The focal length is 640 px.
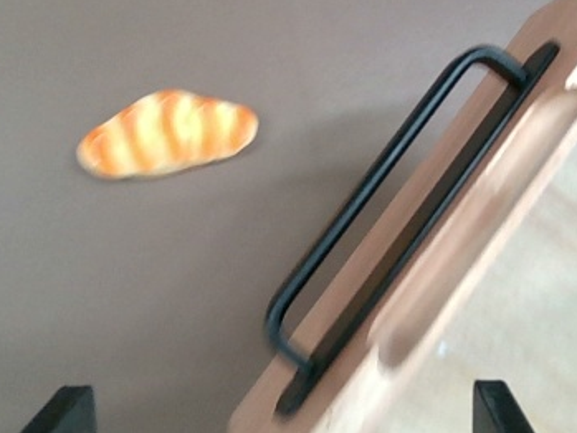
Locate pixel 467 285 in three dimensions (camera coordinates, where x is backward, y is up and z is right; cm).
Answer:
(-23.9, -2.5, 6.7)

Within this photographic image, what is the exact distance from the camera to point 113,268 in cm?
51.9

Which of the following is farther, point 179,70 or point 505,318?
point 179,70

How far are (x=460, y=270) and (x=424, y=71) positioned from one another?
0.329 m

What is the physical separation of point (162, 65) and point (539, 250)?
1.078 feet

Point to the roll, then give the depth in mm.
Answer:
[167,133], 489 mm

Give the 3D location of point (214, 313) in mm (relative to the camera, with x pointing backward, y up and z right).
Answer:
(-526, -76, -59)

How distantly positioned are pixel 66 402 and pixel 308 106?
0.411m

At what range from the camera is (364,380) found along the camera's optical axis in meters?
0.231

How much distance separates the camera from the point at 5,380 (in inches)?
20.33

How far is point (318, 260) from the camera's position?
0.275 m

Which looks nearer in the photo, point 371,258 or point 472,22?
point 371,258

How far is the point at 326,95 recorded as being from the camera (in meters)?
0.528

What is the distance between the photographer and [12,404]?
0.517 meters

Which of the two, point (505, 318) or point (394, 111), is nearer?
point (505, 318)

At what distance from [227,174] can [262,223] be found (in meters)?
0.049

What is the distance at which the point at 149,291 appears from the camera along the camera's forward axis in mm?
522

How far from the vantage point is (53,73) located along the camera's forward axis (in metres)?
0.511
